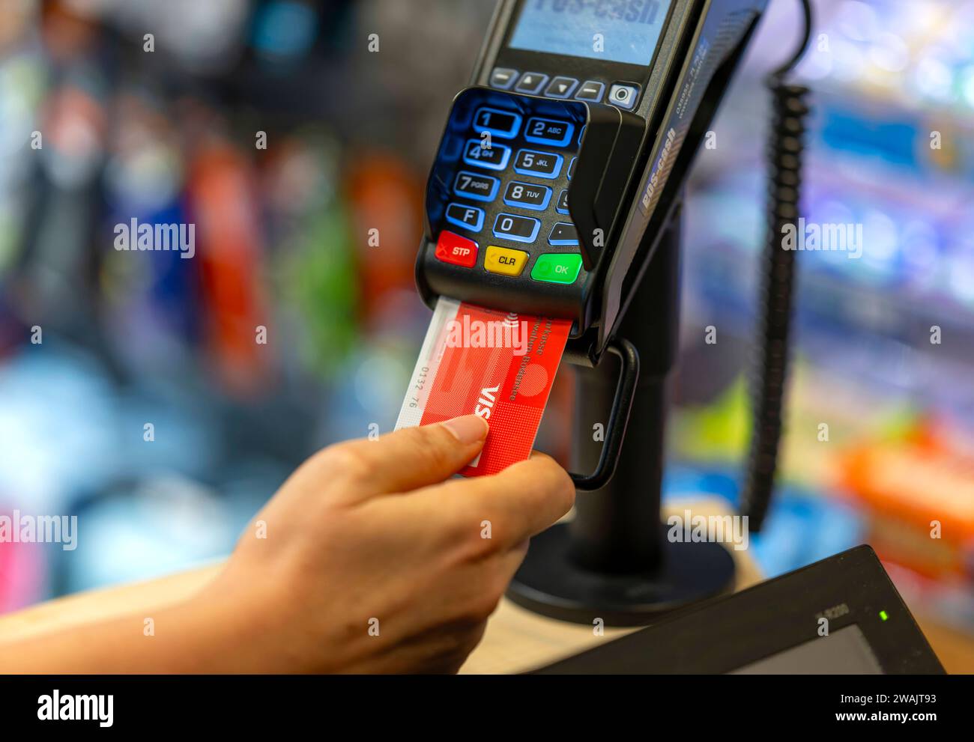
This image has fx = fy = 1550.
the red credit card at (x=487, y=376) est. width: 54 millimetres.
the red credit card at (x=487, y=376) camera depth: 627 millimetres.
the stand base at (x=616, y=591) maximum length: 109 millimetres.
